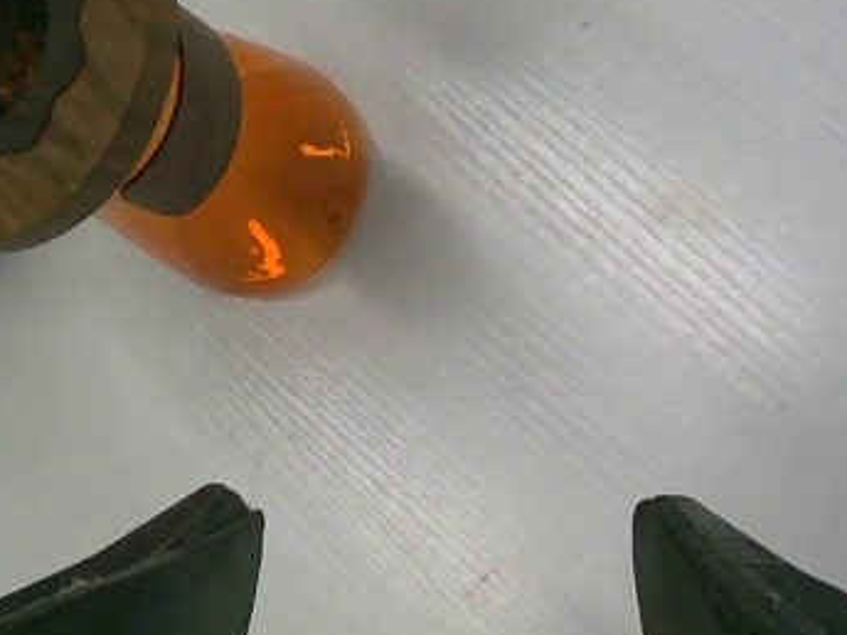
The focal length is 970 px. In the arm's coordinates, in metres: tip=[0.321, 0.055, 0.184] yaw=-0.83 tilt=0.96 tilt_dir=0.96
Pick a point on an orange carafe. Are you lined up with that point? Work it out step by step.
Orange carafe: pixel (244, 198)
Going straight down, the gripper lands at: (615, 477)
Error right in the image ≈ -0.104 m
Error up in the image ≈ 0.085 m
Image right, in the arm's axes = (cos(yaw), sin(yaw)) = (cos(-0.83), sin(-0.83)) = (0.675, -0.738)
Image up, in the arm's axes = (-sin(yaw), cos(yaw)) = (0.738, 0.675)
Move = error right × image right + error up × image up = -0.104 × (0.675, -0.738) + 0.085 × (0.738, 0.675) = (-0.007, 0.134) m
New position = tip + move = (0.321, 0.055) + (-0.007, 0.134) = (0.314, 0.189) m
Distance to move = √((-0.007)² + 0.134²) = 0.134 m
Lined up (within 0.02 m)? 0.134 ≥ 0.02, so no
